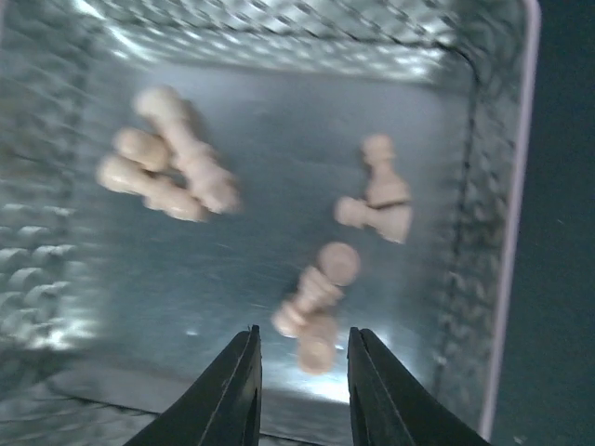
Question: Could you estimate how far the grey tray at pixel (507, 242) is from the camera in millimeters?
Answer: roughly 105 millimetres

